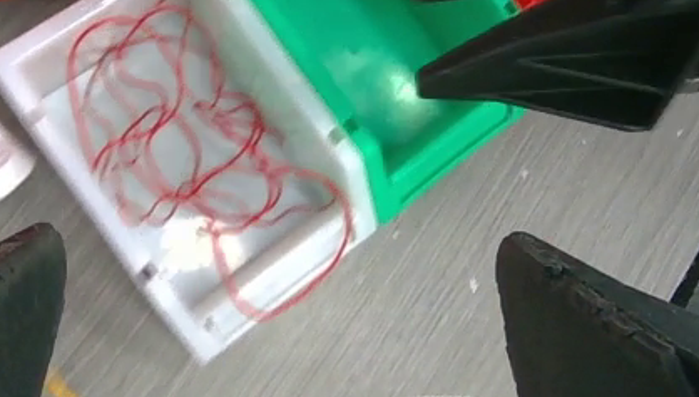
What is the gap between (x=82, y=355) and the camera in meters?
0.387

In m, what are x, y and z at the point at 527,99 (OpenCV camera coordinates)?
(0.061, -0.034, 0.254)

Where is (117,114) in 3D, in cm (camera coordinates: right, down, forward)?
(-13.2, -4.7, 39.8)

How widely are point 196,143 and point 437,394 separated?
20.5 centimetres

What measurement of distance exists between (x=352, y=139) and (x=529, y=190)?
0.156 metres

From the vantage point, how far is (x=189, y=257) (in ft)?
1.324

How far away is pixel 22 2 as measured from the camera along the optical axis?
0.391 metres

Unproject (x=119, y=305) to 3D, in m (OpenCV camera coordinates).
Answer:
(-0.128, 0.059, 0.394)

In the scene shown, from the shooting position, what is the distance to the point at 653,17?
206 mm

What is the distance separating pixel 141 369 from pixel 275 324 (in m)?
0.078

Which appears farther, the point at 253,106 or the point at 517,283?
the point at 253,106

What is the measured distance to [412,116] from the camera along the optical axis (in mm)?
448

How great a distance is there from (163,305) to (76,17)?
142mm

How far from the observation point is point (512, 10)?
1.345ft

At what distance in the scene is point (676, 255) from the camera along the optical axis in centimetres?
49.7

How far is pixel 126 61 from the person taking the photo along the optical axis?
0.401 m

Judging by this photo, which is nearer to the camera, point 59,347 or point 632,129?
point 632,129

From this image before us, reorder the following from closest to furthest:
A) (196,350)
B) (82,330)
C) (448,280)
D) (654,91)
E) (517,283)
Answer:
1. (517,283)
2. (654,91)
3. (196,350)
4. (82,330)
5. (448,280)

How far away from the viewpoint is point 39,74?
1.104ft

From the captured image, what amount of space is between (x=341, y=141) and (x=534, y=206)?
163 millimetres

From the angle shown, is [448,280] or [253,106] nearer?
[253,106]

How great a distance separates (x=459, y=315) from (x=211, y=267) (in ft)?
0.503

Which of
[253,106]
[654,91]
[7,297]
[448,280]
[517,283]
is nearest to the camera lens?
[7,297]
